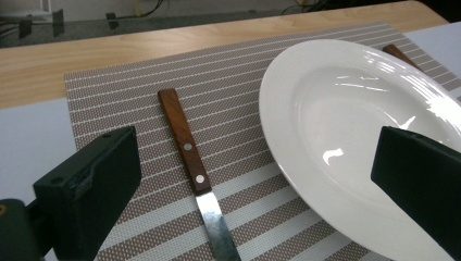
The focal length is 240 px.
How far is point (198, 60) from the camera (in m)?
0.254
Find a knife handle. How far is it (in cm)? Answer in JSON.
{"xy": [169, 98], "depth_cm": 20.5}
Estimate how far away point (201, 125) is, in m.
0.210
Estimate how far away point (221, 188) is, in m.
0.182
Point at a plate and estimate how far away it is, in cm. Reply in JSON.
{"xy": [341, 90], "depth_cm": 25.0}
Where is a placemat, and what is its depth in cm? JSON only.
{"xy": [281, 232], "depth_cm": 17.2}
